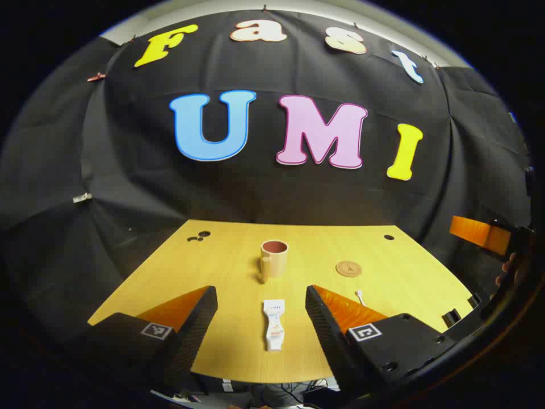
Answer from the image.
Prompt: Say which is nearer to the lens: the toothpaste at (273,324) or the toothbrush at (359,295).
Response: toothpaste

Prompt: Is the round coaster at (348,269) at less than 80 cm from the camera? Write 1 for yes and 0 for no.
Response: 1

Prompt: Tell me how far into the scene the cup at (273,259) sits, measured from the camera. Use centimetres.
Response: 47.8

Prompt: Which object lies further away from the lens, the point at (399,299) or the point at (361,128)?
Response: point at (361,128)

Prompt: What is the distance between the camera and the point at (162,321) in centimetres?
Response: 7.2

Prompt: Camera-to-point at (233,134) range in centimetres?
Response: 61.6

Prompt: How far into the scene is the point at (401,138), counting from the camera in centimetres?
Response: 62.2

